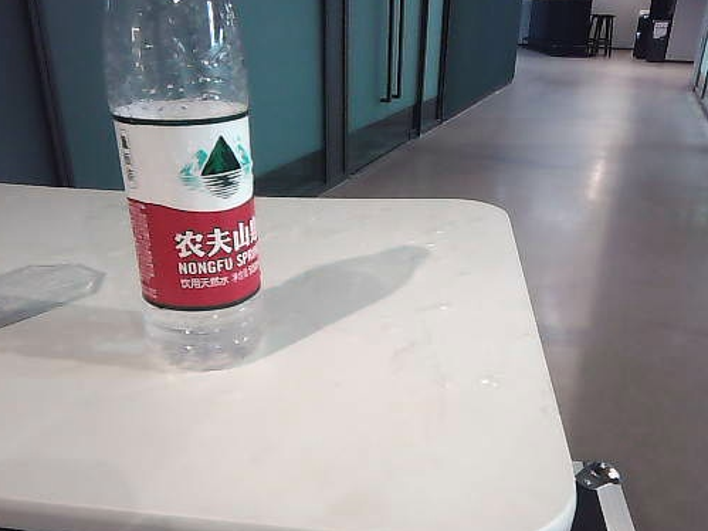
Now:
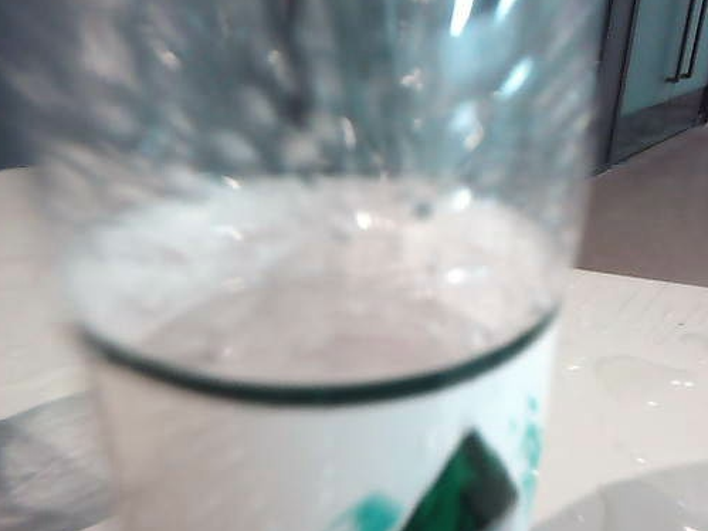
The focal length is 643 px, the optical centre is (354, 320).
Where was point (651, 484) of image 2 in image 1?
[325, 264]
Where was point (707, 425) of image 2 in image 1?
[353, 244]
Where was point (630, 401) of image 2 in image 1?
[318, 241]
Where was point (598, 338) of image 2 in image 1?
[303, 222]
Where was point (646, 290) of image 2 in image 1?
[331, 202]
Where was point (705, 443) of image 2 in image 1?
[351, 250]
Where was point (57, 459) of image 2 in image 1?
[1, 295]
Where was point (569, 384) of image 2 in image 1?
[288, 239]
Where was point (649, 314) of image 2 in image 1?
[331, 211]
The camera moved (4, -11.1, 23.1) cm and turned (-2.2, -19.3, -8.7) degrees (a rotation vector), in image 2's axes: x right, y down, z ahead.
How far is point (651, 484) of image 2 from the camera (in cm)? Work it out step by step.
Match in image 1: (325, 264)
Lens distortion: small
Without the rotation = (325, 264) rotated by (2.2, 19.3, 8.7) degrees = (558, 249)
Disparity in y = 249 - 484 = -235 px
Pixels from centre = 249 - 320 = -71 px
Depth = (focal length × move down - pixels from centre × move ahead) / disparity = (643 × (-11.1) - (-71) × 23.1) / (-235) = (-7137.3 - (-1640.1)) / (-235) = -5497.2 / (-235) = 23.4 cm
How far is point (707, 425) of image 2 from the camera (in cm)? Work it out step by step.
Match in image 1: (353, 244)
Lens distortion: small
Without the rotation = (353, 244) rotated by (2.2, 19.3, 8.7) degrees = (593, 231)
Disparity in y = 231 - 425 = -194 px
Pixels from centre = 231 - 320 = -89 px
Depth = (focal length × move down - pixels from centre × move ahead) / disparity = (643 × (-11.1) - (-89) × 23.1) / (-194) = (-7137.3 - (-2055.9)) / (-194) = -5081.4 / (-194) = 26.2 cm
